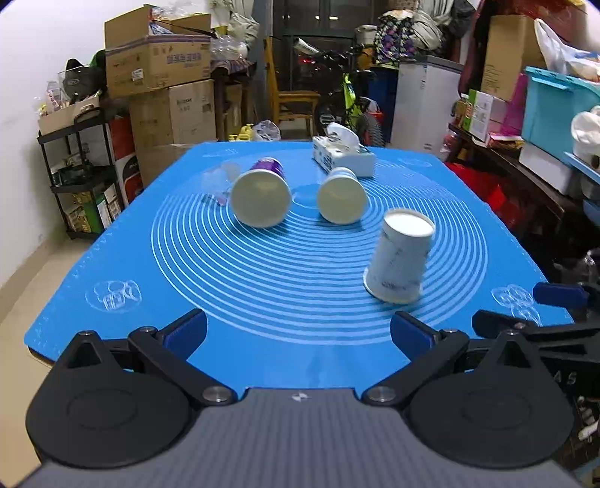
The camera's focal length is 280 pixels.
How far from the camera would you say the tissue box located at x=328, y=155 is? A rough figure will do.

approx. 51 centimetres

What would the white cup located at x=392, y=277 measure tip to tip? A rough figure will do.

approx. 9 centimetres

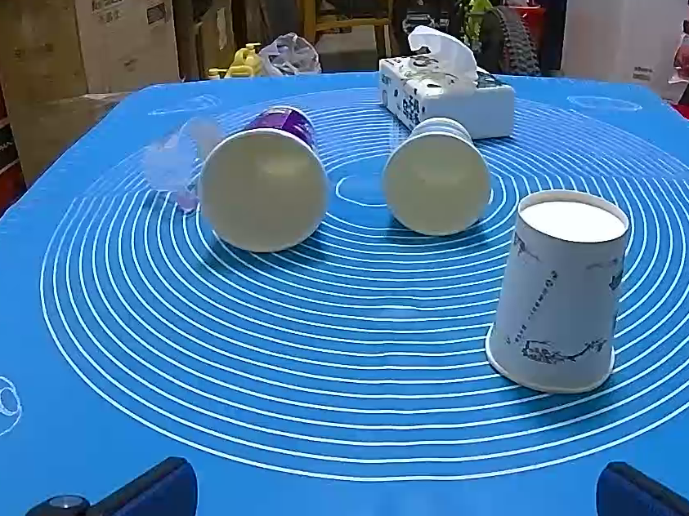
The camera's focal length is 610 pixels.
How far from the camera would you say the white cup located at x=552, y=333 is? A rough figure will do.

approx. 26 centimetres

